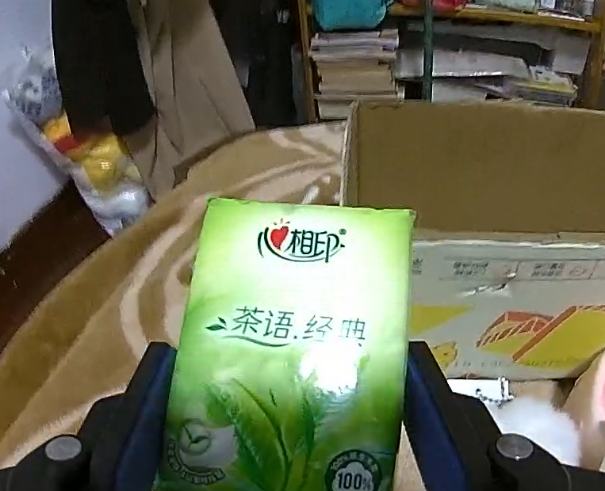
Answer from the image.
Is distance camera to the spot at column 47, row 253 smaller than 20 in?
No.
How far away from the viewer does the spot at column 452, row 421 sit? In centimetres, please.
8.5 cm.
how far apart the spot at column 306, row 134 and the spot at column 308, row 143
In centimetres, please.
2.9 cm.
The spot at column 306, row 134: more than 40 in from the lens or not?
No.
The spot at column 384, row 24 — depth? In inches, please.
38.6 in.
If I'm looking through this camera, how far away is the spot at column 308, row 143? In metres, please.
0.541 m.
